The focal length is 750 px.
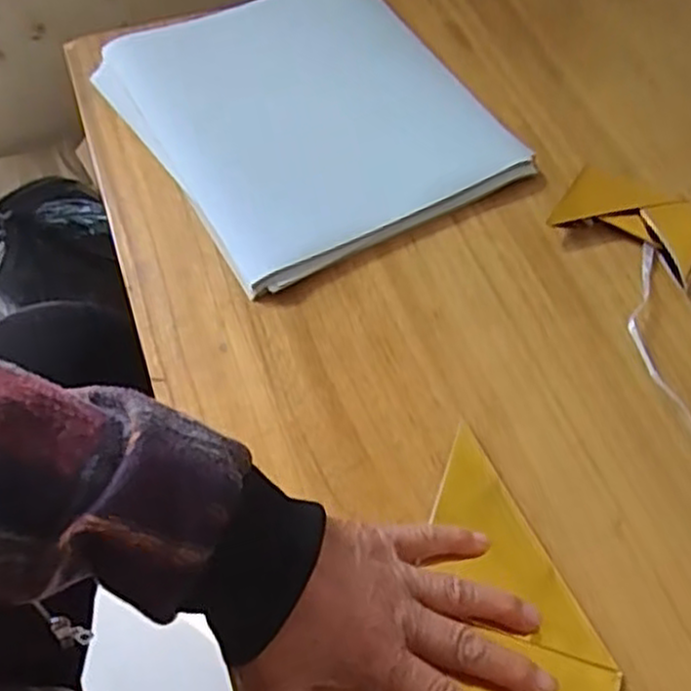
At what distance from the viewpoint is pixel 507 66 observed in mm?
585

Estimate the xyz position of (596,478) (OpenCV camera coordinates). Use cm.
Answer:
(13.9, 7.4, 40.7)

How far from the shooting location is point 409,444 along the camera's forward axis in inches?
16.43

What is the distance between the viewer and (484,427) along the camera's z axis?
1.386 feet

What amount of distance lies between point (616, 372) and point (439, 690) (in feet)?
0.705

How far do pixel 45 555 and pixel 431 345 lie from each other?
24.6cm

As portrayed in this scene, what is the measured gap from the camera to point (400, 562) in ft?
1.176

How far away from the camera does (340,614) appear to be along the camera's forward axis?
0.322 metres

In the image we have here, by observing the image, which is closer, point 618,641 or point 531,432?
point 618,641

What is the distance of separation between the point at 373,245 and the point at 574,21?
0.279 m

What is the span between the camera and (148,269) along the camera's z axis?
0.487 metres

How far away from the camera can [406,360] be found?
449 millimetres

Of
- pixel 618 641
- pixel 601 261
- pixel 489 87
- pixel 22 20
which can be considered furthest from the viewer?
pixel 22 20

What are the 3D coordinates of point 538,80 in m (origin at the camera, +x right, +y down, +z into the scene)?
(0.147, -0.201, 0.579)

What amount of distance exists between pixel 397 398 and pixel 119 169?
25.0cm

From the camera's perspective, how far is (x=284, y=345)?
452mm

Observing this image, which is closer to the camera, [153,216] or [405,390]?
[405,390]

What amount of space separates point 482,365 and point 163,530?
0.224 metres

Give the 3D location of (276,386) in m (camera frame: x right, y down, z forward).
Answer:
(-0.039, 0.024, 0.437)

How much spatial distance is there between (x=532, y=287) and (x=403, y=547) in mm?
194

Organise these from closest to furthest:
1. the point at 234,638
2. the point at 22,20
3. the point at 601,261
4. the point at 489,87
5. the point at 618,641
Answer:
the point at 234,638 → the point at 618,641 → the point at 601,261 → the point at 489,87 → the point at 22,20

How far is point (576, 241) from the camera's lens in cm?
49.3

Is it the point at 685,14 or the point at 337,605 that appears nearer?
the point at 337,605
